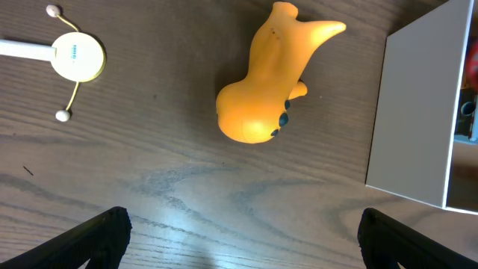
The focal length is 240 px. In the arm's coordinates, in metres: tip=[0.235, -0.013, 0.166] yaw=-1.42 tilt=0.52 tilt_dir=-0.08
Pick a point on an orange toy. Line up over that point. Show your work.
Orange toy: at (252, 104)
Spot straight below the gripper: (219, 172)
Gap right in the image ≈ 0.025 m
Gap up in the image ≈ 0.065 m
Image right, in the arm's axes = (cos(yaw), sin(yaw)) = (cos(-1.42), sin(-1.42)) = (0.150, -0.989)
Image up, in the arm's axes = (-sin(yaw), cos(yaw)) = (0.989, 0.150)
Move = gap right * image right + gap up * image up = 0.025 * (0.150, -0.989) + 0.065 * (0.989, 0.150) = (0.068, -0.015) m
Target = tip + move = (0.235, -0.013) + (0.068, -0.015) = (0.303, -0.028) m
Distance to move = sqrt(0.068^2 + (-0.015)^2) = 0.070 m
Already lined up (within 0.02 m)? 0.070 >= 0.02, so no
